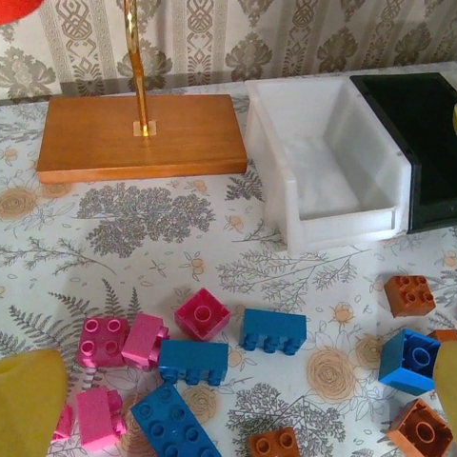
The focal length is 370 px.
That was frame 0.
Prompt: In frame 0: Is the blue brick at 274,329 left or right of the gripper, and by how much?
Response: Around 2.2 centimetres right.

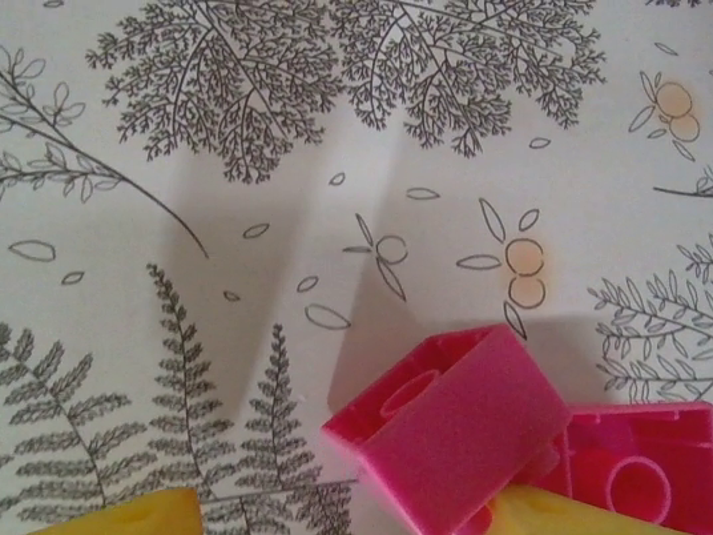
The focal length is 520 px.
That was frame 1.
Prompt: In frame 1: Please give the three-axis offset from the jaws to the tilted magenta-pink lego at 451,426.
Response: Looks like 1.6 centimetres right, 2.4 centimetres up and 0.7 centimetres back.

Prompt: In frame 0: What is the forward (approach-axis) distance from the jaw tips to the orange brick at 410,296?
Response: Close to 19.4 centimetres.

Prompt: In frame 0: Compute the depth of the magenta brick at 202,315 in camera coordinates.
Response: It's roughly 29.6 centimetres from the lens.

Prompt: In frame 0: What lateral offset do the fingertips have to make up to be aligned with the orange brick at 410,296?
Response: Looks like 14.4 centimetres right.

